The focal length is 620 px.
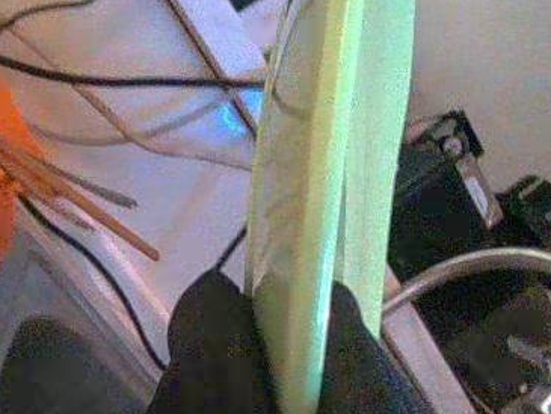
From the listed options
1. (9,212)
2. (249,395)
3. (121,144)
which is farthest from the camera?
(121,144)

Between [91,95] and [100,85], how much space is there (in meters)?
0.028

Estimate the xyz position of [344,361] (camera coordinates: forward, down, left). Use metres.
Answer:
(0.067, 0.017, -0.008)

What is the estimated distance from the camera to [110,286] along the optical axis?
0.535m

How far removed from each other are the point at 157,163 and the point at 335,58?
1.544 feet

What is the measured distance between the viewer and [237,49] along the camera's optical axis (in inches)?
19.43

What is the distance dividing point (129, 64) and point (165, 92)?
0.037m

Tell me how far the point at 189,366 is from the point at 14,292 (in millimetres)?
340

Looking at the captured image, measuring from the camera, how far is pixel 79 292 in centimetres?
47.4

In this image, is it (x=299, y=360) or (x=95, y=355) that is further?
(x=95, y=355)

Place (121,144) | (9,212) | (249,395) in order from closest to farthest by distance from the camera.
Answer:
(249,395)
(9,212)
(121,144)

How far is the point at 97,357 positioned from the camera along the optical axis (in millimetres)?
442

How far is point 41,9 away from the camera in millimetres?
466

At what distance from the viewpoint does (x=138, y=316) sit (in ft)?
1.800

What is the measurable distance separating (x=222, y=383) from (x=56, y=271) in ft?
1.391

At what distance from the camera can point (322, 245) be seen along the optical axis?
0.225 feet

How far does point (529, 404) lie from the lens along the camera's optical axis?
0.401 m

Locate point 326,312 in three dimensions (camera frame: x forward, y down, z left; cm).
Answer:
(6.8, 1.2, -0.6)

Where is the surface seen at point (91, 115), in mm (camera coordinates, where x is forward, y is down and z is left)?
(501, -75, 153)

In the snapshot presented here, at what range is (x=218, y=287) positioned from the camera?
82 mm

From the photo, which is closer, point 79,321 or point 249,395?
point 249,395
